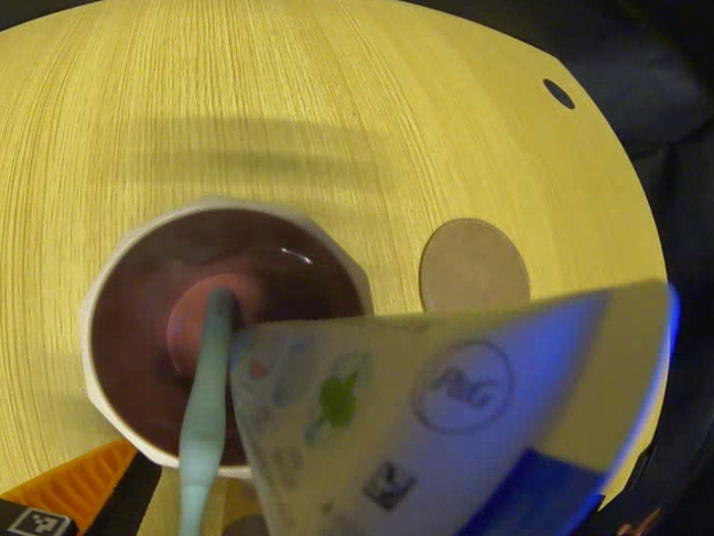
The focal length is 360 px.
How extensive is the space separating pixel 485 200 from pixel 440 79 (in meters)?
0.15

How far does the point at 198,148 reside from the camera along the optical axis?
0.702 ft

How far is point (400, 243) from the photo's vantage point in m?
0.25

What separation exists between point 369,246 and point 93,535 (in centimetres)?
22.9

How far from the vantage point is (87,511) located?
55 millimetres

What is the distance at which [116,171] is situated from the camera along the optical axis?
0.630 ft

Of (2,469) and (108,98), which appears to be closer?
(2,469)

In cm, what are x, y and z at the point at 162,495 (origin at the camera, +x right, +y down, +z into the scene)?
(-11.4, 17.0, 15.7)

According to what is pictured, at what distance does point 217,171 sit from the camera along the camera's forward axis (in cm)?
21.5

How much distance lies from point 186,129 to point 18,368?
227 mm

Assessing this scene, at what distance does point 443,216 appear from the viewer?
0.27 metres

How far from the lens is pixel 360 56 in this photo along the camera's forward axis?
28.6cm

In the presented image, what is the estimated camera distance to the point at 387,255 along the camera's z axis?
9.60 inches

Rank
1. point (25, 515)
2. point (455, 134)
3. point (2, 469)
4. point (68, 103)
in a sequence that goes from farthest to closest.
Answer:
point (455, 134), point (68, 103), point (2, 469), point (25, 515)

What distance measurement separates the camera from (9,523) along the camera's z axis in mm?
29

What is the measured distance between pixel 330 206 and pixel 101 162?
6.52 inches

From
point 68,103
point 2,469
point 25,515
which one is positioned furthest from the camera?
point 68,103

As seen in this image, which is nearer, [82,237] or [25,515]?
[25,515]

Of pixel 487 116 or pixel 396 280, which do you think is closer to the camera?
pixel 396 280

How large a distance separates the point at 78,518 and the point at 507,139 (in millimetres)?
428

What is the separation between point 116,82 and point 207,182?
147 millimetres

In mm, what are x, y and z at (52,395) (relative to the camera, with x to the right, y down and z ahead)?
(-187, 91, 147)

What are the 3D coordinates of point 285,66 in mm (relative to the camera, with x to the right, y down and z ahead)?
(-44, -197, 255)
